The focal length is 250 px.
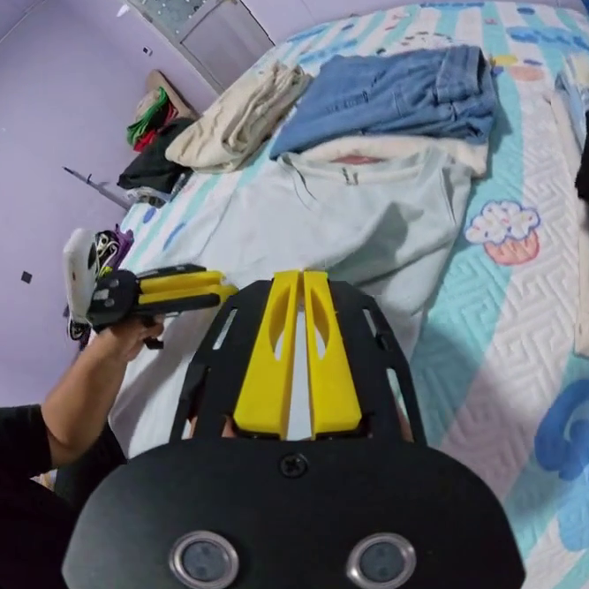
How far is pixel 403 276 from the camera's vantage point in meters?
0.16

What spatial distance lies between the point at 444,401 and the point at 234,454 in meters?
0.14

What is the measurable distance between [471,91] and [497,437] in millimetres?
272

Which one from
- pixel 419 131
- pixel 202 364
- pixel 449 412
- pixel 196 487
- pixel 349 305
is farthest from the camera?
pixel 419 131

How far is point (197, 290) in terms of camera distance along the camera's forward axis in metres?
0.21

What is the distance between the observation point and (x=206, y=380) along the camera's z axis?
7.1 cm

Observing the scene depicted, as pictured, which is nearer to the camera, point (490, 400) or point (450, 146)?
point (490, 400)

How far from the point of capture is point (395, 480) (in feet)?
0.14

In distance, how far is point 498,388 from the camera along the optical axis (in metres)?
0.12

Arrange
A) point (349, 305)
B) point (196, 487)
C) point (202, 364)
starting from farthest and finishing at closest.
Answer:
point (349, 305) > point (202, 364) > point (196, 487)

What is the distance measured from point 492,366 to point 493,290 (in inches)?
1.89

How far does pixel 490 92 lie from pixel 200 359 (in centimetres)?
28.8

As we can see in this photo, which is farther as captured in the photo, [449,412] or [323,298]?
[449,412]

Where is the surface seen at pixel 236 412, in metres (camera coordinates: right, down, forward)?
(-0.016, 0.032, 0.063)

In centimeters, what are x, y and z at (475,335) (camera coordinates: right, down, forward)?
(11.4, 2.7, 13.3)

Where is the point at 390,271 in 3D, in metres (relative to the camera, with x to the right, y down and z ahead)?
(0.066, -0.015, 0.163)

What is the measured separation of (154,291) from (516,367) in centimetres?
27.9

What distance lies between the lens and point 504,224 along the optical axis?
0.438 feet

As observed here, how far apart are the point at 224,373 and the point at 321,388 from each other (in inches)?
1.15

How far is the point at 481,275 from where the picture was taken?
0.14 m

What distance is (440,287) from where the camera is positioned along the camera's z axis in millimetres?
149

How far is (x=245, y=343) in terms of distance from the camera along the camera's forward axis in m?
0.08

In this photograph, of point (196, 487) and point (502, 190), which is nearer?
point (196, 487)
